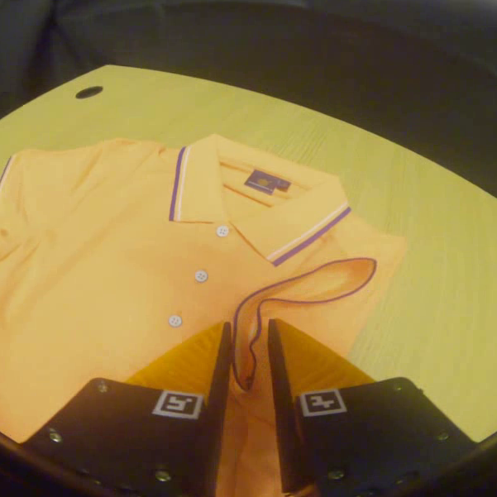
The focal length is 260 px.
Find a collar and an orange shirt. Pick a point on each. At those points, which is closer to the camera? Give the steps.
Collar: pixel (286, 226), depth ≈ 22.4 cm
Orange shirt: pixel (158, 240), depth ≈ 19.9 cm
Depths: 19.9 < 22.4
Closer: orange shirt
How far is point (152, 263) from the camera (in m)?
0.185
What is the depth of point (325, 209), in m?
0.242
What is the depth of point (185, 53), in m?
0.424
